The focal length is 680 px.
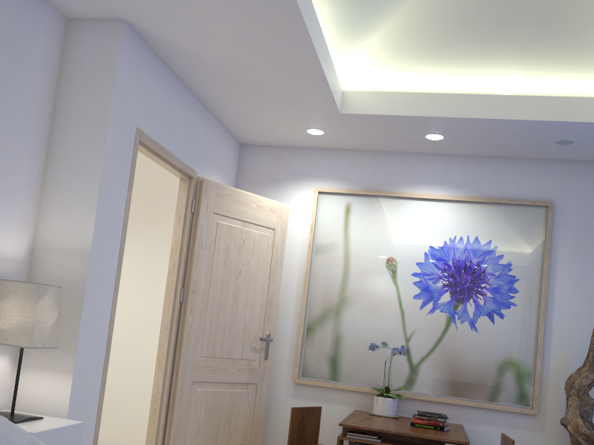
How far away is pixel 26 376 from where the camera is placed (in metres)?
3.08

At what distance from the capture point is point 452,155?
16.4ft

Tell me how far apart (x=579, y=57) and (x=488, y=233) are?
4.41 feet

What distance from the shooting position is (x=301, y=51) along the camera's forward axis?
3471 millimetres

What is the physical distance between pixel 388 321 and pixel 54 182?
2613 mm

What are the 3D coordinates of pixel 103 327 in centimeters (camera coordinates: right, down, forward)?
(-95, 52, 330)

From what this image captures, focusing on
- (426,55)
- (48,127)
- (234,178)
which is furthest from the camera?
(234,178)

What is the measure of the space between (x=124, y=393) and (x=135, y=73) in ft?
8.95

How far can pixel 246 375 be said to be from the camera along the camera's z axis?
15.2 ft

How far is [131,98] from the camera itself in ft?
11.3

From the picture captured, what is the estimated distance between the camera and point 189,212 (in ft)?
14.2

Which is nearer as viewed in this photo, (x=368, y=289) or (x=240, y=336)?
(x=240, y=336)

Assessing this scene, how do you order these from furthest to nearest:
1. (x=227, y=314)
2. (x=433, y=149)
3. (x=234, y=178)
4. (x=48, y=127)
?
(x=234, y=178), (x=433, y=149), (x=227, y=314), (x=48, y=127)

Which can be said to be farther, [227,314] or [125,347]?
[125,347]

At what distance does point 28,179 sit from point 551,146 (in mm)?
3268

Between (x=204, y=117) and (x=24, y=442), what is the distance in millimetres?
2638

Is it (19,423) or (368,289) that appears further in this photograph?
(368,289)

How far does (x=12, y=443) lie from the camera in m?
2.27

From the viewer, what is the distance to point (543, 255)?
476 centimetres

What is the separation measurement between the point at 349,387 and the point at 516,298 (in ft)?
4.33

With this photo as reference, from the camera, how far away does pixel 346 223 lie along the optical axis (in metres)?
5.06

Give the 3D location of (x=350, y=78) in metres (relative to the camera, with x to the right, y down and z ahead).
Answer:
(0.34, -0.92, 4.45)

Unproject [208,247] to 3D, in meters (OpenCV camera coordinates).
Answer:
(-0.58, 0.16, 4.42)
